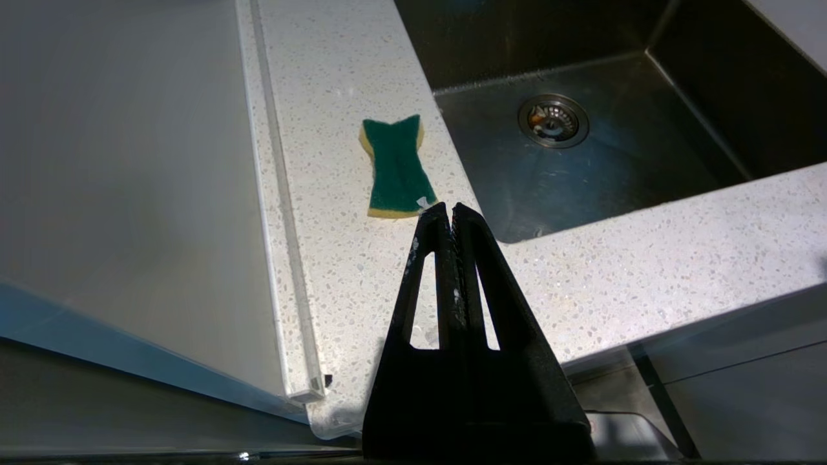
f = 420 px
### how wide is the drain, more than 3.3 inches? Reply YES or NO.
YES

### depth check: the sponge vs the drain, which is farther
drain

